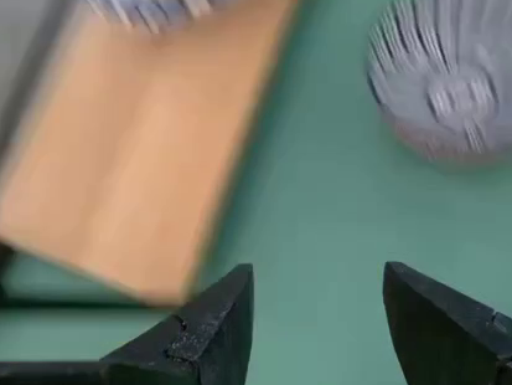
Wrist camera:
### How far ahead along the tool axis is the shelf board at (130, 147) from the TCP, in cm? Answer in a sentence.
The gripper's remaining advance to be level with the shelf board at (130, 147) is 21.2 cm.

### Should the TCP slide left or right to align with the shelf board at (130, 147)? Answer in a sentence.
In the photo, the shelf board at (130, 147) is found to the left of the gripper.

